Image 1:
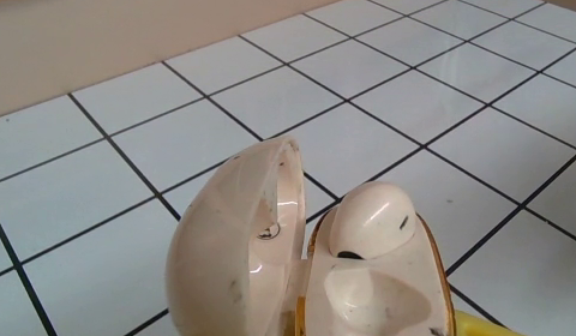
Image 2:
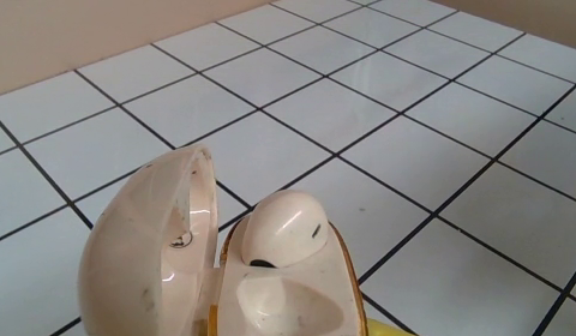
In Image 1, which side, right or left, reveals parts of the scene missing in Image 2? Left.
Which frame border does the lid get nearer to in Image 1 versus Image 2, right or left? Right.
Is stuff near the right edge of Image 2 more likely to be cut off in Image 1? Yes.
